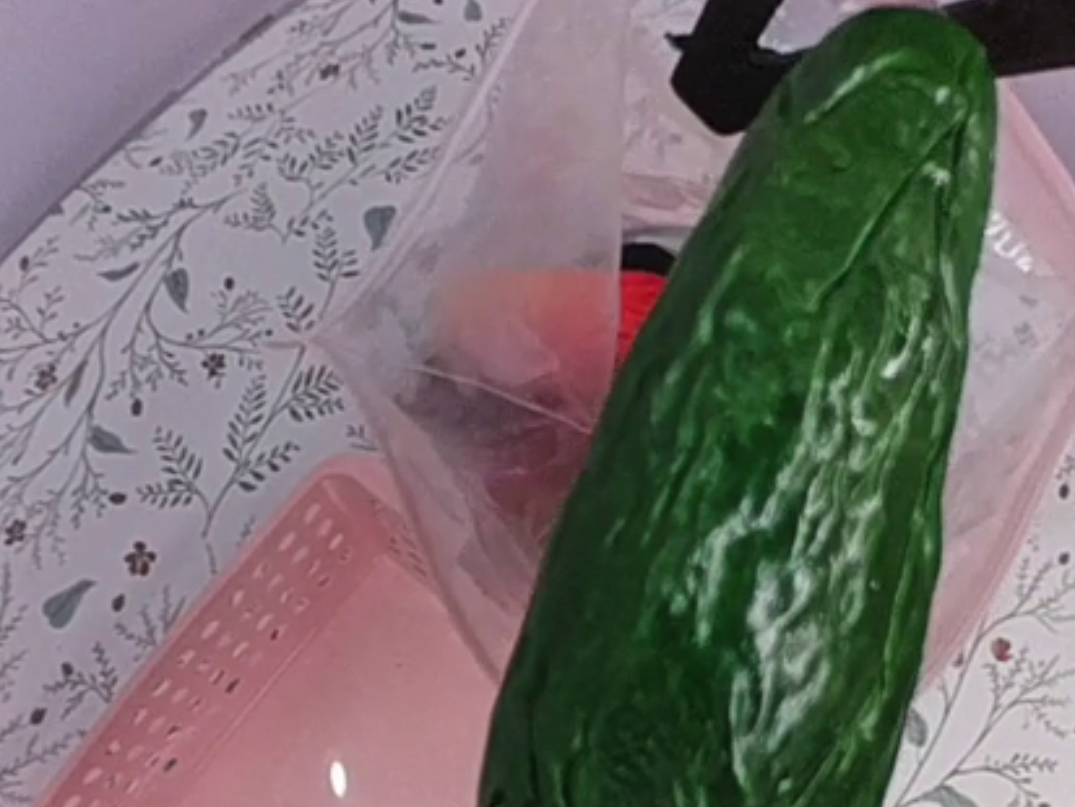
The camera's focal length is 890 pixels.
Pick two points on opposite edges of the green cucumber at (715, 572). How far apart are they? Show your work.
Actual size ~ 3.7 cm
Opposite edges: (558, 527), (923, 632)
Size in pixels = sqrt((923 - 558)**2 + (632 - 527)**2) = 380 px
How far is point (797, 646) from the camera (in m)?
0.076
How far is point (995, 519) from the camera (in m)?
0.153
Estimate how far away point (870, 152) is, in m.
0.083
